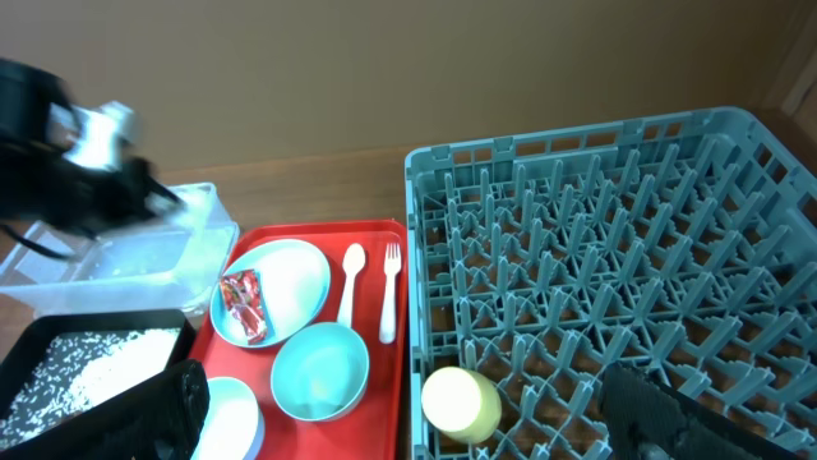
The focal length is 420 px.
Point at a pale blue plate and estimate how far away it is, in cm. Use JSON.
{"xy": [290, 263], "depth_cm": 65.3}
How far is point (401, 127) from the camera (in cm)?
78.7
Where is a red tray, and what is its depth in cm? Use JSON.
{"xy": [355, 438], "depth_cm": 47.1}
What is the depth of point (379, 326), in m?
0.560
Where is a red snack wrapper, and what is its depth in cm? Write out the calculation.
Position in the image: (239, 288)
Endpoints: (229, 310), (262, 304)
Size in pixels = √((262 - 229)² + (310 - 304)²) = 34 px
Actual size ≈ 4.9 cm
Depth = focal length × actual size / size in pixels = 420 × 4.9 / 34 = 60.5 cm
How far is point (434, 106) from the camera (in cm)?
75.0
